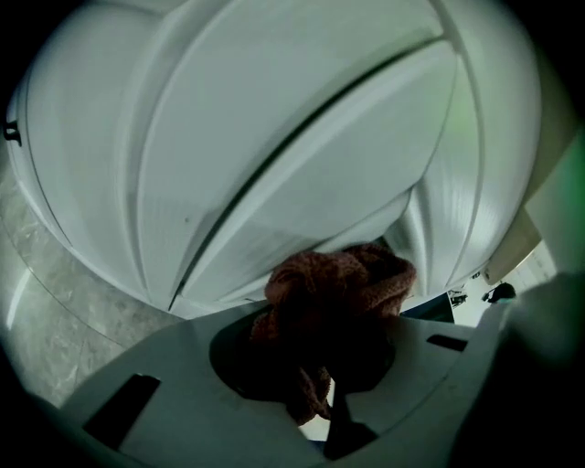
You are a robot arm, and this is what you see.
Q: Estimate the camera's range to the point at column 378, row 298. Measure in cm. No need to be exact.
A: 7cm.
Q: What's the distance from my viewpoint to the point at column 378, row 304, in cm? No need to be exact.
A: 7cm.
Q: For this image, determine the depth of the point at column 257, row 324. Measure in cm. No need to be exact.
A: 8cm.
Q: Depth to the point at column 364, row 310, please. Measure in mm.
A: 74mm.
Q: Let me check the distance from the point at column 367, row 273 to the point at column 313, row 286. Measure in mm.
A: 39mm.
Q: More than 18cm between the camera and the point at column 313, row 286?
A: No.
